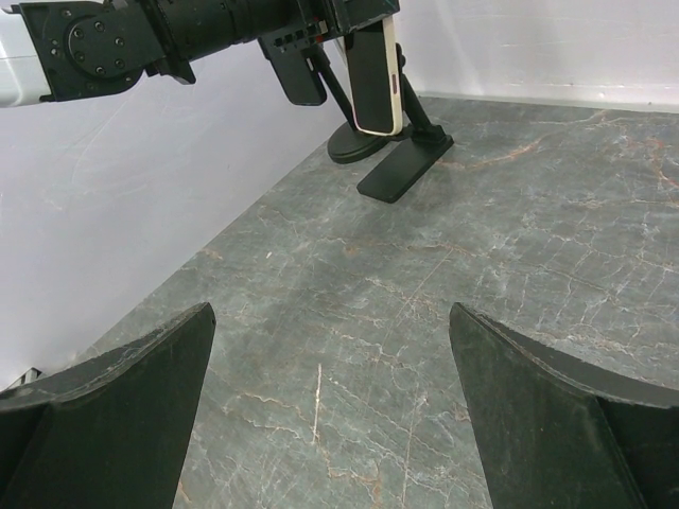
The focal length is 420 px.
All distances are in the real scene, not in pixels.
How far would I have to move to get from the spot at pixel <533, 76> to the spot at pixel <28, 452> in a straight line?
Around 55.9 cm.

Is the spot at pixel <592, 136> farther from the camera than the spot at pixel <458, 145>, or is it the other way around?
I'd go with the spot at pixel <458, 145>.

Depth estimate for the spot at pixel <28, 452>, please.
6.1 cm or so.

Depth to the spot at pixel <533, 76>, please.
The depth is 48.4 cm.

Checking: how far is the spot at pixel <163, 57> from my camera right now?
25.8 cm.

